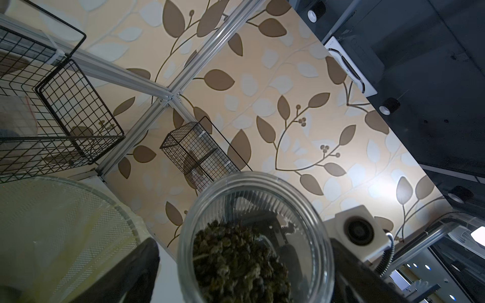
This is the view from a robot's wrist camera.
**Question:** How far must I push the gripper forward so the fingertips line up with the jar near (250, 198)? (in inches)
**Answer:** 0.5 in.

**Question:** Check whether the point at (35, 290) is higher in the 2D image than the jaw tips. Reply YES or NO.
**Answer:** NO.

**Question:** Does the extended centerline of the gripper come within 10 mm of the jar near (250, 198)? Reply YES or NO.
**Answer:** NO.

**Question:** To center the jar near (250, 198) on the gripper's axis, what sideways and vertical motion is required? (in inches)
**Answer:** Right by 0.2 in; up by 0.9 in.

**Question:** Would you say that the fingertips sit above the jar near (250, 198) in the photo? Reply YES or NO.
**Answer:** NO.

